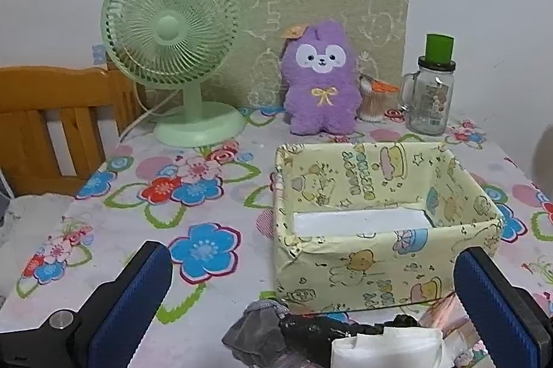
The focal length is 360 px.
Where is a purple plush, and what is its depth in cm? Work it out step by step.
Location: (319, 62)
Edges: (286, 80), (356, 76)
Span in the image = sqrt((356 - 286)^2 + (80 - 76)^2) = 70 px
Actual span: about 12.8 cm
Depth = focal length * actual span / span in the image = 360 * 12.8 / 70 = 65.8 cm
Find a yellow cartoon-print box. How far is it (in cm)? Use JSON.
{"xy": [387, 269], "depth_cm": 27.3}
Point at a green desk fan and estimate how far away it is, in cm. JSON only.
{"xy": [171, 12], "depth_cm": 44.0}
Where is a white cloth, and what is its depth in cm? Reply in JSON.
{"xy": [32, 216], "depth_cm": 50.0}
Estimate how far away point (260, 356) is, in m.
0.23
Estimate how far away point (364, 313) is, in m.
0.30
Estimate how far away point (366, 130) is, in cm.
65.8
